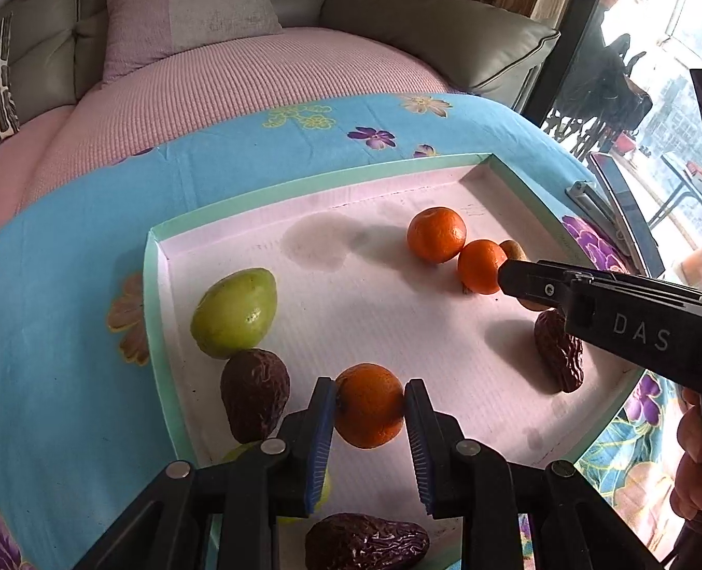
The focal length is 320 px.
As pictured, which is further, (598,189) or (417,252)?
(598,189)

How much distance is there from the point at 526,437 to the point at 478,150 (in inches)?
11.43

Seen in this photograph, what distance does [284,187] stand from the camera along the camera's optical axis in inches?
7.82

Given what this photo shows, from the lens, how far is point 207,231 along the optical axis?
0.627ft

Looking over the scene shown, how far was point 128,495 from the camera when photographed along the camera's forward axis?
4.28 inches

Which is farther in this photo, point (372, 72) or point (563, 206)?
point (372, 72)

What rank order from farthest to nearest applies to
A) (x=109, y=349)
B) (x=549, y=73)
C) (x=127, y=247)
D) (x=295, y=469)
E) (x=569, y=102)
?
1. (x=569, y=102)
2. (x=549, y=73)
3. (x=127, y=247)
4. (x=109, y=349)
5. (x=295, y=469)

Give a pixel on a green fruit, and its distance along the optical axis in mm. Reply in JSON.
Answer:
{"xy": [234, 314], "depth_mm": 140}

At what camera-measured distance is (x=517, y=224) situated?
0.812 ft

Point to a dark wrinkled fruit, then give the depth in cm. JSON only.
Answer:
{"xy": [255, 394], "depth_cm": 12.4}

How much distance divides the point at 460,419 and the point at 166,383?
15.1 centimetres

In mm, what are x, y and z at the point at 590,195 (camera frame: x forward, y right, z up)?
(290, 282, 113)

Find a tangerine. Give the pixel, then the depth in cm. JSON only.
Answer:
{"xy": [369, 417], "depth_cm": 11.2}

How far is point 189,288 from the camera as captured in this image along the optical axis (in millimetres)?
179

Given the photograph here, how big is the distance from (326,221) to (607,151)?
1299 millimetres

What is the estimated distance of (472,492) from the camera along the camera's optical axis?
2.24 inches

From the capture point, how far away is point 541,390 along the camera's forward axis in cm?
16.6

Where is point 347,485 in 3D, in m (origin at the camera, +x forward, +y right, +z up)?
(0.130, -0.003, -0.096)

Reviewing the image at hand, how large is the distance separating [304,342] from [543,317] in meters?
0.147

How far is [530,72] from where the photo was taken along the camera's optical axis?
19.47 inches
